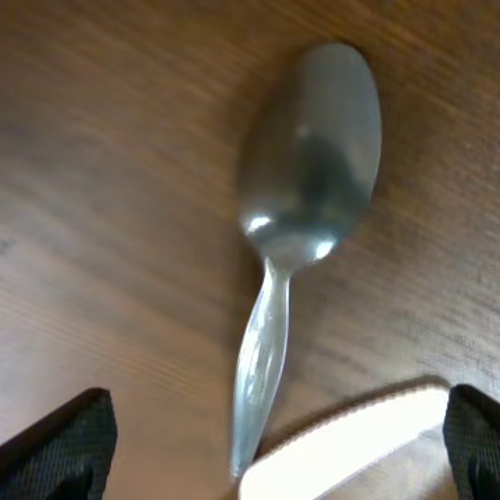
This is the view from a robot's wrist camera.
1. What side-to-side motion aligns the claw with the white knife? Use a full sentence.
Taken left-right from the claw, the white knife is located 2.1 cm right.
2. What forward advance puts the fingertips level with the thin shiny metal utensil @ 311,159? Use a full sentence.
The forward offset of the thin shiny metal utensil @ 311,159 from the gripper's fingertips along the gripper's pointing direction is 2.1 cm.
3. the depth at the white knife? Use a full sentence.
From the lens, the white knife is about 13.4 cm away.
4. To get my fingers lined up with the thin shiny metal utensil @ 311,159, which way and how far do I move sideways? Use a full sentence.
With respect to the gripper tips, the lateral displacement of the thin shiny metal utensil @ 311,159 is 0.7 cm right.
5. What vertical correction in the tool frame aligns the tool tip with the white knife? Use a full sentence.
In the tool frame, the up-or-down offset from the tool line to the white knife is 3.7 cm down.
